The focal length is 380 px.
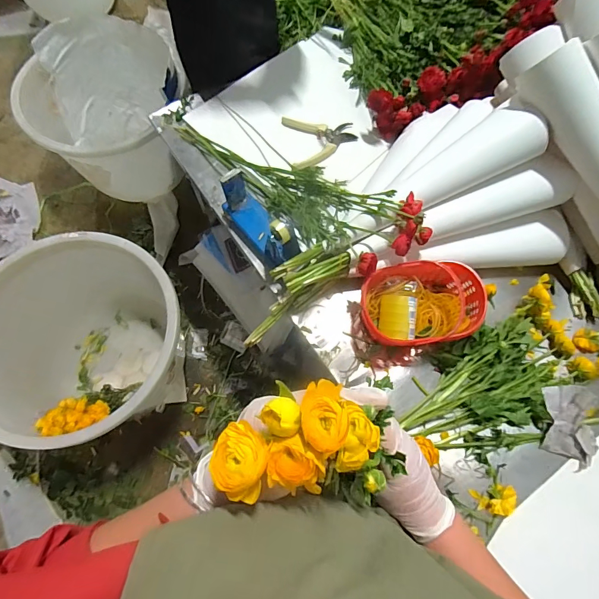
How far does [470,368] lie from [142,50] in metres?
1.699

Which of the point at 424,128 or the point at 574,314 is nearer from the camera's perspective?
the point at 574,314

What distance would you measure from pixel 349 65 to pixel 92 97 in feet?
4.055

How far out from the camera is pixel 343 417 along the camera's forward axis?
0.222 meters

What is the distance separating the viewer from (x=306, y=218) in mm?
699

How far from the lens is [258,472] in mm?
220

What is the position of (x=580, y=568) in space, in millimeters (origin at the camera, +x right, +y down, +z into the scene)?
(432, 413, 580)

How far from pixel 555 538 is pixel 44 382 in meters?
1.445

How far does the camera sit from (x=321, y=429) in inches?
8.58

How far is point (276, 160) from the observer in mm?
814

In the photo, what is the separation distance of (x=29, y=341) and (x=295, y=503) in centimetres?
131.9

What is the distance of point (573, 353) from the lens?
2.187 feet

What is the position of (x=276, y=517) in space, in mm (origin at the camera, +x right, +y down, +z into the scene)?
(-15, 145, 255)

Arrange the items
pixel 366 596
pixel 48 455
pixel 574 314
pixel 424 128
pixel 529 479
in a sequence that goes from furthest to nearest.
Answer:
pixel 48 455, pixel 424 128, pixel 574 314, pixel 529 479, pixel 366 596

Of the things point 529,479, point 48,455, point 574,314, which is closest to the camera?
point 529,479

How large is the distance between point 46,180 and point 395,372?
186.4 cm

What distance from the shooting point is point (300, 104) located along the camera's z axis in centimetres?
87.6

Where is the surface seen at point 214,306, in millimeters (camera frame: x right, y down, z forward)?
(-326, 26, 1484)

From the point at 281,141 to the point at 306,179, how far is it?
7.55 inches

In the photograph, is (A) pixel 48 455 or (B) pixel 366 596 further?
(A) pixel 48 455

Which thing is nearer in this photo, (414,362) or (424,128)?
(414,362)

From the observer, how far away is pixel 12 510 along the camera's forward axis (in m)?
1.279

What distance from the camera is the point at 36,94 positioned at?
57.55 inches
